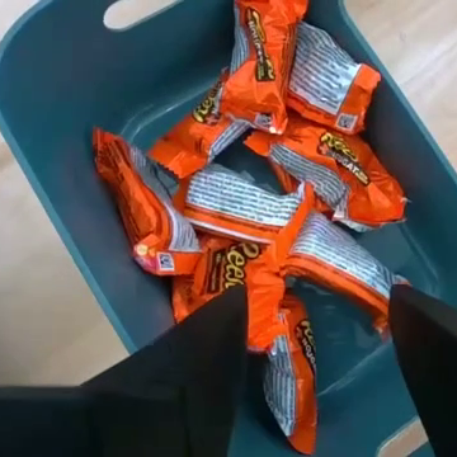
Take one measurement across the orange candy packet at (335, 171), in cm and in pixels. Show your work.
Physical size ≈ 6.7 cm
Edges: (277, 135), (402, 212)
Size in pixels = √((402 − 277)² + (212 − 135)²) = 147 px
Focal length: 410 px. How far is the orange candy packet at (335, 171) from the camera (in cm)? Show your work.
Depth = focal length × physical size / size in pixels = 410 × 6.7 / 147 = 18.7 cm
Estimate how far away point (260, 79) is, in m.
0.179
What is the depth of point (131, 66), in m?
0.190
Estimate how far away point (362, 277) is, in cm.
18.7
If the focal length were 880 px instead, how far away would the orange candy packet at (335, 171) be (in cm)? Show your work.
Depth = focal length × physical size / size in pixels = 880 × 6.7 / 147 = 40.1 cm
